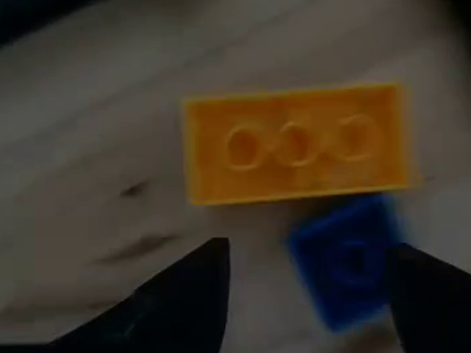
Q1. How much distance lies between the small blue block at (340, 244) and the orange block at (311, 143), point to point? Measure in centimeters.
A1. 3.6 centimeters

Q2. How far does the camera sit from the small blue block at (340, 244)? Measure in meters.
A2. 0.141 meters

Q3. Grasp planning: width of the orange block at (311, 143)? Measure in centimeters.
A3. 3.2 centimeters

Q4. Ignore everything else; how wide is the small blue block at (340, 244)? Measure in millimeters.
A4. 35 millimeters

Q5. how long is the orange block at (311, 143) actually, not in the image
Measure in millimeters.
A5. 65 millimeters

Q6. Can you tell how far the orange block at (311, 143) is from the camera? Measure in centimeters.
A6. 13.0 centimeters

